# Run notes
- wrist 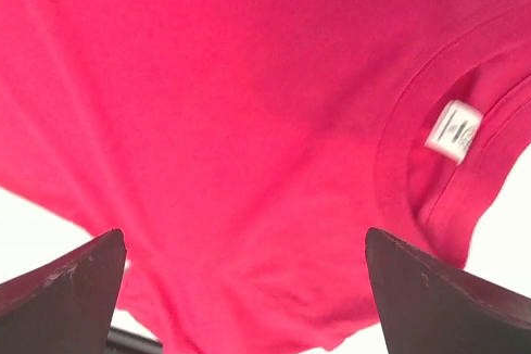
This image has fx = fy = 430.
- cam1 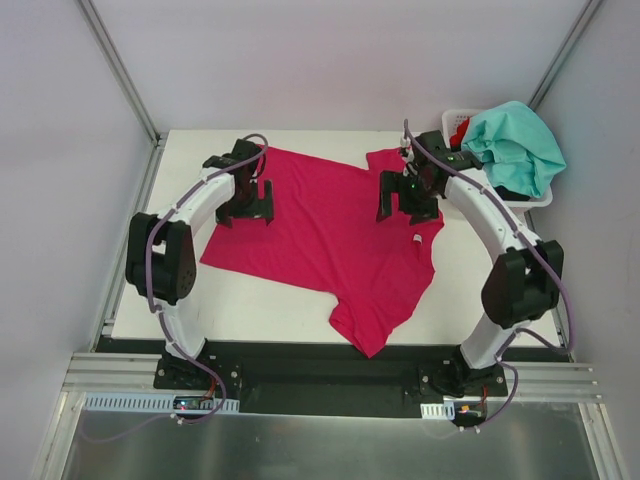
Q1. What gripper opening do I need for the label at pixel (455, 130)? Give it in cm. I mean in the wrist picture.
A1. About 2.0cm.

